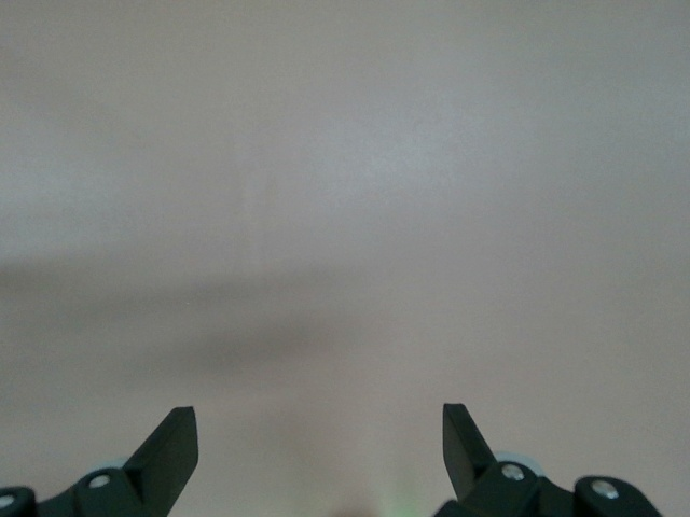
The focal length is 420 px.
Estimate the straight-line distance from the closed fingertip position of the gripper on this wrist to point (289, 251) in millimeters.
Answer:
510

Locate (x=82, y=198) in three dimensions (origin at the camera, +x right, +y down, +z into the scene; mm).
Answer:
(-414, -96, 645)

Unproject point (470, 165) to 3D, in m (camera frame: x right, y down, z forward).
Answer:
(0.191, -0.148, 0.648)

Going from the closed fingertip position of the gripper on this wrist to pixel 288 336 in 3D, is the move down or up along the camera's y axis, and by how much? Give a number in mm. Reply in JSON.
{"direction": "down", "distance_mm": 65}

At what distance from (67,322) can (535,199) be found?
777 mm

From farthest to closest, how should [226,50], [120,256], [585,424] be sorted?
[585,424], [120,256], [226,50]

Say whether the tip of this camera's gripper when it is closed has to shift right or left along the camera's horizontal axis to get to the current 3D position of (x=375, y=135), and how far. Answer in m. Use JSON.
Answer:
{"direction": "right", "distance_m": 0.054}

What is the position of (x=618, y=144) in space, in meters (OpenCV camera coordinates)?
(0.424, -0.181, 0.647)

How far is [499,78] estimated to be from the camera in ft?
2.071

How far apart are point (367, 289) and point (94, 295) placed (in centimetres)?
43.9

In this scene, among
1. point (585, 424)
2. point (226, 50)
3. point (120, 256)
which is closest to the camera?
point (226, 50)

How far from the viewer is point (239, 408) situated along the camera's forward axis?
69.6cm

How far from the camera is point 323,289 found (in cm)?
67.1

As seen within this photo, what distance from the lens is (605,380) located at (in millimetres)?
700

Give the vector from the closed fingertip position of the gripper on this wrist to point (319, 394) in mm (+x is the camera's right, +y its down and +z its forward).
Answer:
(-36, 165, 531)

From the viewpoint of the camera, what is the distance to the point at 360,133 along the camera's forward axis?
63.9 centimetres

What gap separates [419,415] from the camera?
2.305 ft

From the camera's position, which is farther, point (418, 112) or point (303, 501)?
point (303, 501)

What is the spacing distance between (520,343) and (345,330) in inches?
11.43

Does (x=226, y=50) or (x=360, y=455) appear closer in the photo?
(x=226, y=50)

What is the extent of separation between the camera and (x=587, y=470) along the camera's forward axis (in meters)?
0.722

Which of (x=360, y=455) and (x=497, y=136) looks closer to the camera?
(x=497, y=136)

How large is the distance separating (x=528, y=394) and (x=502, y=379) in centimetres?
5.4

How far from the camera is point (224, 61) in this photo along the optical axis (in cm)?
62.1

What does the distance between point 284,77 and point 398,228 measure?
0.289 meters

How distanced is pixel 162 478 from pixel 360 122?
588 mm

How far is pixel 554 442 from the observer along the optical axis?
71.3cm
